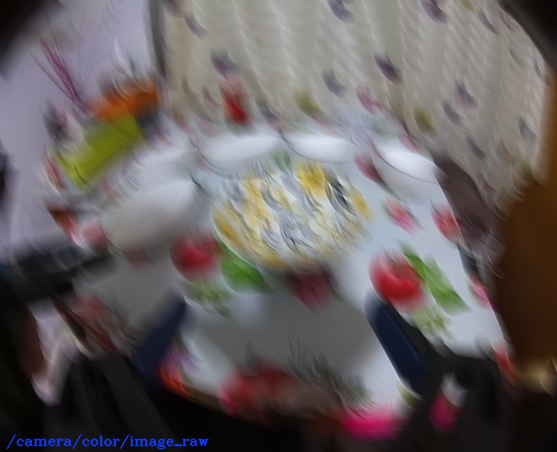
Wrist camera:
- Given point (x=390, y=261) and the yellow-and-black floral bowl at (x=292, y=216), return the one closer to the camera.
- point (x=390, y=261)
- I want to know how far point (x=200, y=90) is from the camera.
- 24.2 inches
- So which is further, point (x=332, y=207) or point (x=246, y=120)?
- point (x=246, y=120)
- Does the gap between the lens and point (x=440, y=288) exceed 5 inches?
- yes
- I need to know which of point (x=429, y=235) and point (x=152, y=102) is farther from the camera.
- point (x=152, y=102)
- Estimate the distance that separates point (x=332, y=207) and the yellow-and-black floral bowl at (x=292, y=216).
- 2.2 inches
